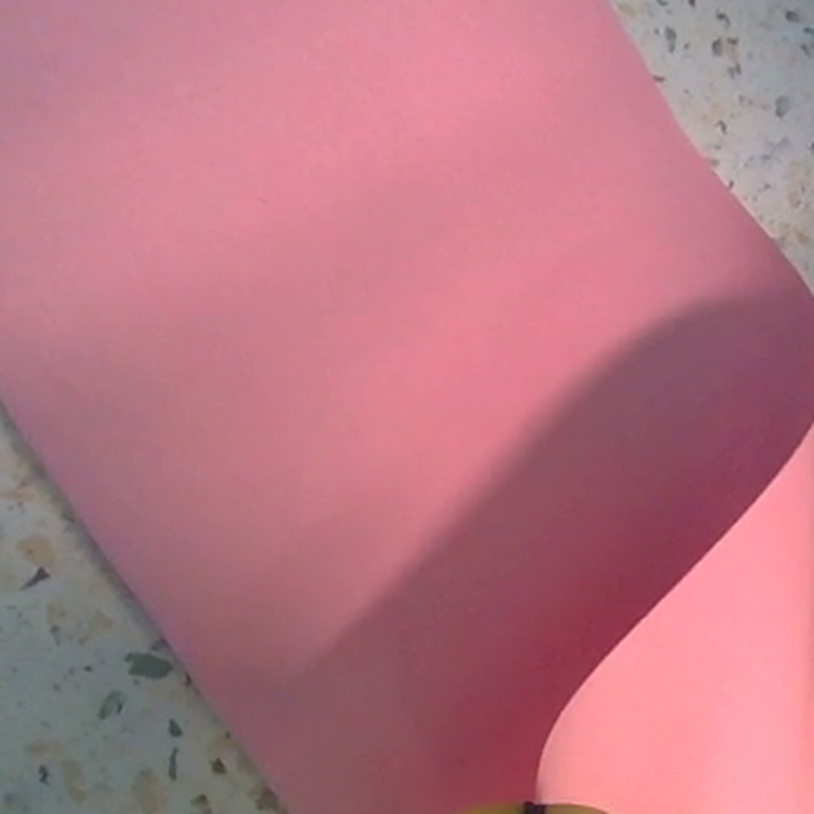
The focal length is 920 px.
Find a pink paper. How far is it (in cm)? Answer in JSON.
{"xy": [348, 270], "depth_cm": 11.7}
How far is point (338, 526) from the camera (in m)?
0.115
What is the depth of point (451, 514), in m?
0.120
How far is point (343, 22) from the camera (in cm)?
11.8
